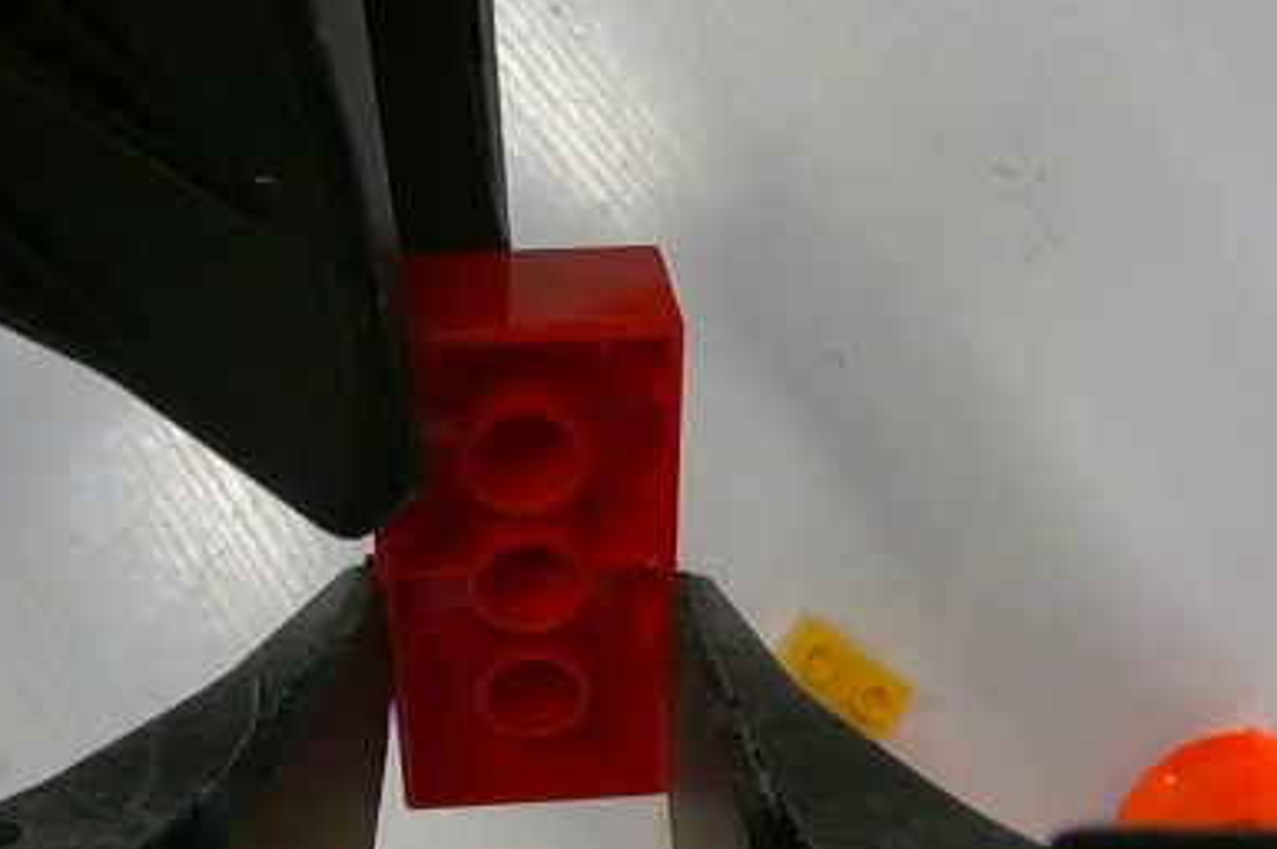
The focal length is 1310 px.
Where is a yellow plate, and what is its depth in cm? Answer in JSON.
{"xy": [847, 674], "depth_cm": 33.0}
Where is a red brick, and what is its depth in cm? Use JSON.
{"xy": [535, 532], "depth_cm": 13.2}
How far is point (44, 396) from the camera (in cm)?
35.3
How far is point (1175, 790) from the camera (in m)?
0.32
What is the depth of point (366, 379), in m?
0.12
